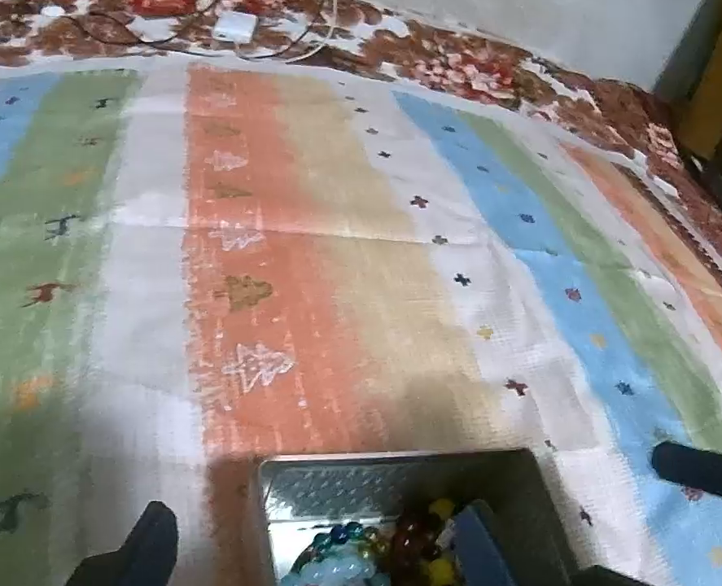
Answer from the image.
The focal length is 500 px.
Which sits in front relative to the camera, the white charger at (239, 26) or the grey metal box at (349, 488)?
the grey metal box
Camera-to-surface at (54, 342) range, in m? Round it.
0.27 meters
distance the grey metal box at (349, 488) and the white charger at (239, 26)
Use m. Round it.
0.87 meters
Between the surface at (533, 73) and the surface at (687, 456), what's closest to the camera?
the surface at (687, 456)
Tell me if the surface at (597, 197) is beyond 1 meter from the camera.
nope
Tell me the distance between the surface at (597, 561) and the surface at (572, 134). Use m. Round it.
0.94 meters
